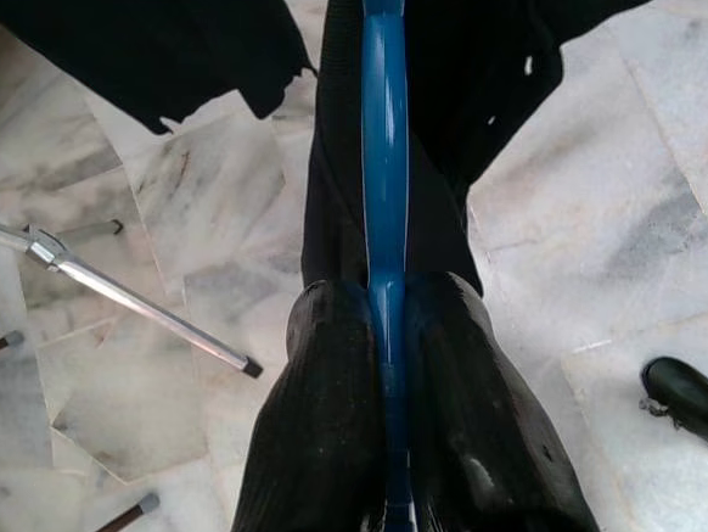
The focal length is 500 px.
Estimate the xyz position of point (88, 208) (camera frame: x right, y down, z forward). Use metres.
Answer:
(-0.567, -0.122, 1.039)

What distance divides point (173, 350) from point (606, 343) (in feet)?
2.386

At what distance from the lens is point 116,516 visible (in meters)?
0.832

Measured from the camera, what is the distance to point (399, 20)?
99mm

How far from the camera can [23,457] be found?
0.907 metres

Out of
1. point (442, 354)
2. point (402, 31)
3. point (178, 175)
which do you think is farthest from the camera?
point (178, 175)

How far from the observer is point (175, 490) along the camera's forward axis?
0.824 meters

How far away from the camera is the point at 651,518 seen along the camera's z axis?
2.139 ft

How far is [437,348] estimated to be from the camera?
71 mm

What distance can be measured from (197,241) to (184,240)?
3.0 cm

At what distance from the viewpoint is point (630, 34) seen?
86.8cm

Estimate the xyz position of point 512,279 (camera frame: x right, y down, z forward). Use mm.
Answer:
(255, 22, 789)

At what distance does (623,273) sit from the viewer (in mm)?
751

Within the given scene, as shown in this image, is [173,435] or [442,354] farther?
[173,435]

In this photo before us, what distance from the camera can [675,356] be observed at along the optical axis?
700 mm

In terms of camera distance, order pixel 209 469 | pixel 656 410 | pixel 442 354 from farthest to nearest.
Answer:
pixel 209 469
pixel 656 410
pixel 442 354

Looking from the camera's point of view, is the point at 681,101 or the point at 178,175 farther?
the point at 178,175

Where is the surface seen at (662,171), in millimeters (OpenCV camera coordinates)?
(493, -152, 784)

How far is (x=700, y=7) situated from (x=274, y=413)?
1101 millimetres

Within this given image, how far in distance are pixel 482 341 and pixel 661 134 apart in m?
0.907

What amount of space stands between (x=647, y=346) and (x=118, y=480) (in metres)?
0.891

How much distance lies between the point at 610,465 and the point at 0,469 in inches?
41.56

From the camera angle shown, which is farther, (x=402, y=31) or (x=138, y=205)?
(x=138, y=205)
